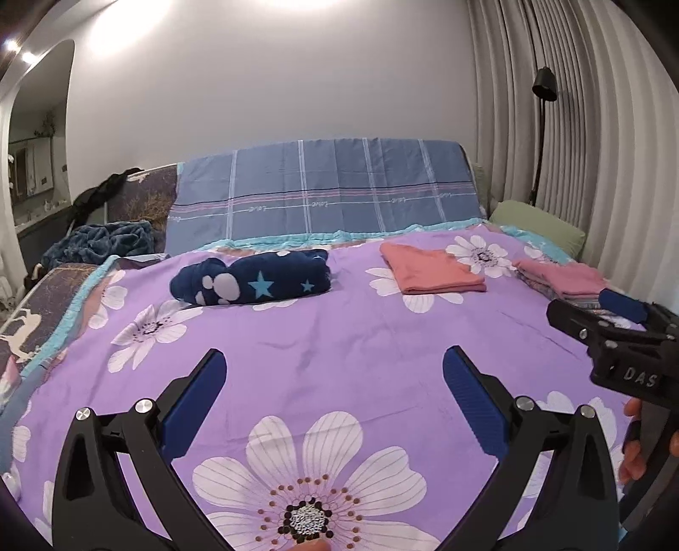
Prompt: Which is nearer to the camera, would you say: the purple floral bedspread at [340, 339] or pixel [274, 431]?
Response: pixel [274, 431]

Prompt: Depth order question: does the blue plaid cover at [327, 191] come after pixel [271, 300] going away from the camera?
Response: yes

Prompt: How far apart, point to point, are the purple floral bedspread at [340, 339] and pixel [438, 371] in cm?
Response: 15.8 centimeters

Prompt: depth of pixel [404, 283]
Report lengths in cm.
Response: 51.2 centimeters

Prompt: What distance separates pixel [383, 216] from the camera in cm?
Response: 110.3 centimeters

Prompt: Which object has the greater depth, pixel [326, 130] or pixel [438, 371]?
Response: pixel [326, 130]

